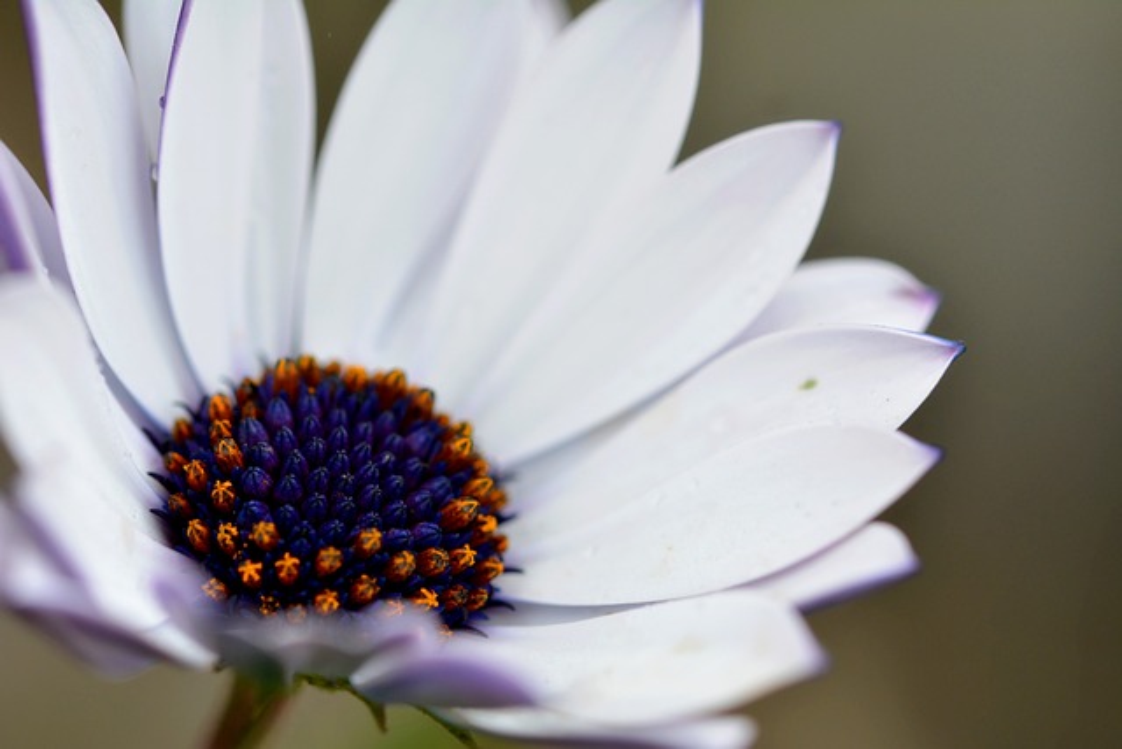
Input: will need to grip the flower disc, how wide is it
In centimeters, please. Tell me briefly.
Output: I'd put it at 1.4 centimetres.
